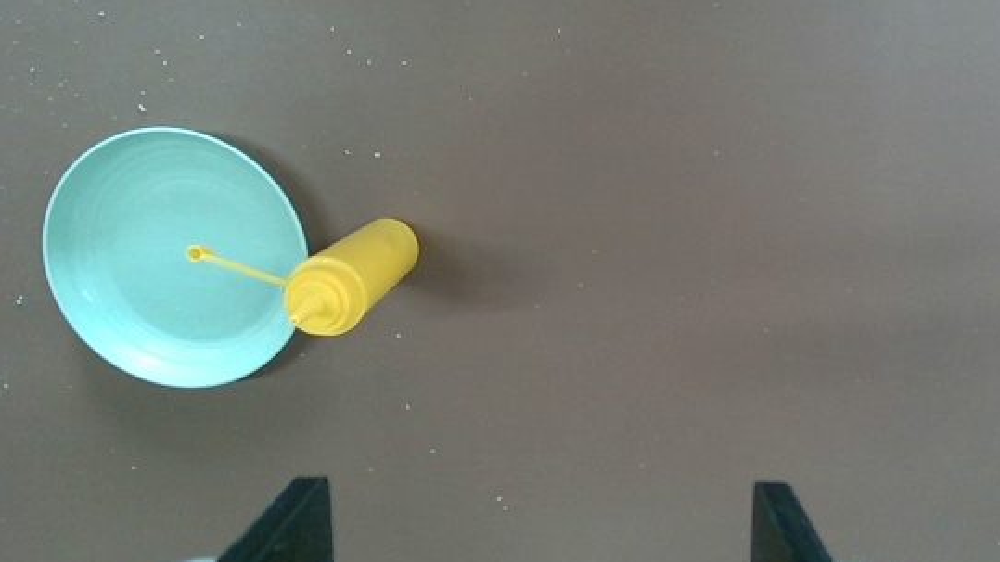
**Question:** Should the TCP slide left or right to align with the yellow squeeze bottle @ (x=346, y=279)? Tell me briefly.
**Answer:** From what I can see, left.

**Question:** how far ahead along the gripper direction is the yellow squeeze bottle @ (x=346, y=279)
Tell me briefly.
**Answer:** 25.4 cm.

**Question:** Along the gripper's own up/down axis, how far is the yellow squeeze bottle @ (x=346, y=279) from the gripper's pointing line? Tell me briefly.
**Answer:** Moving 0.6 cm up aligns it.

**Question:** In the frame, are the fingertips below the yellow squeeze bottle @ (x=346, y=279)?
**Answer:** Yes.

